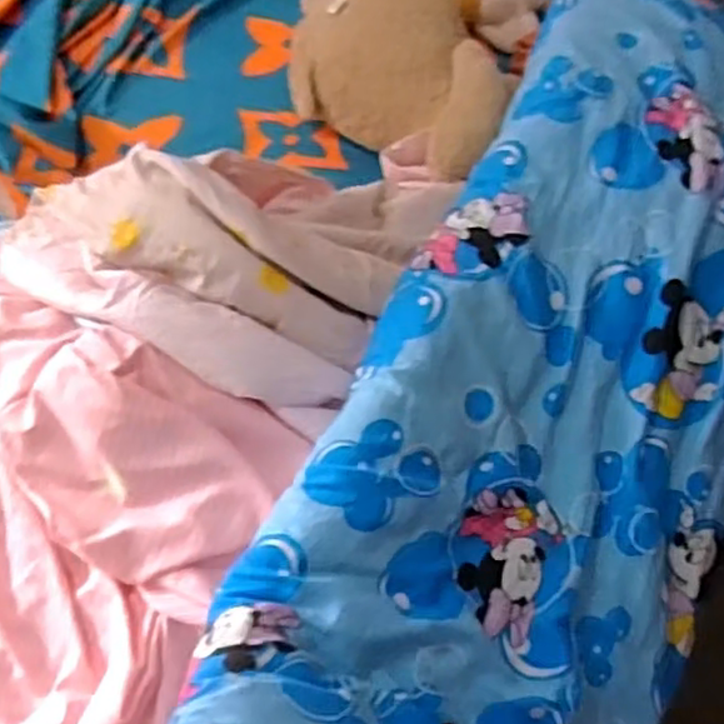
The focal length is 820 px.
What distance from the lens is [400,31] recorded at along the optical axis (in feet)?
3.686

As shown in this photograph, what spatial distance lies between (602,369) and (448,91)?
452 millimetres

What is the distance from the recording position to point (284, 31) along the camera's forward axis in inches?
53.55

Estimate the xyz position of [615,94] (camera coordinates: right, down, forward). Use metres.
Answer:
(0.295, -0.304, 0.959)

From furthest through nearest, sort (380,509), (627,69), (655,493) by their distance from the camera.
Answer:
1. (627,69)
2. (655,493)
3. (380,509)

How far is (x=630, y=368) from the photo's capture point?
32.64 inches

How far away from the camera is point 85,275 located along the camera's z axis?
2.943ft

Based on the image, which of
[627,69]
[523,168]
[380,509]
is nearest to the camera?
[380,509]

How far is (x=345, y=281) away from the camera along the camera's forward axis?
0.867m

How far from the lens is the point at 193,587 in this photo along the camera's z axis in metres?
0.769

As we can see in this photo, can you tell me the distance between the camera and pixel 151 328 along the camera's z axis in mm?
822

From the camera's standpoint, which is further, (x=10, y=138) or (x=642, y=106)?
(x=10, y=138)

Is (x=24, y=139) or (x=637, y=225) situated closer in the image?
(x=637, y=225)

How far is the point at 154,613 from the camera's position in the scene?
31.00 inches

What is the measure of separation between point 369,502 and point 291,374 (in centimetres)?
18.5

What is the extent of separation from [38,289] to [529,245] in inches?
20.79

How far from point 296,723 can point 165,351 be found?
389 millimetres

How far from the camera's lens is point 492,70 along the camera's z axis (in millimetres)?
1051

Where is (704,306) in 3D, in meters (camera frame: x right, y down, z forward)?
(0.374, -0.059, 0.871)

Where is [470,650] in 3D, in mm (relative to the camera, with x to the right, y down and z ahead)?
(100, 265, 716)

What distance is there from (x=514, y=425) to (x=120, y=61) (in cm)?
92.9

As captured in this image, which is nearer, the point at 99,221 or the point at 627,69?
the point at 99,221

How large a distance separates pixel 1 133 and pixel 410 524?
818mm
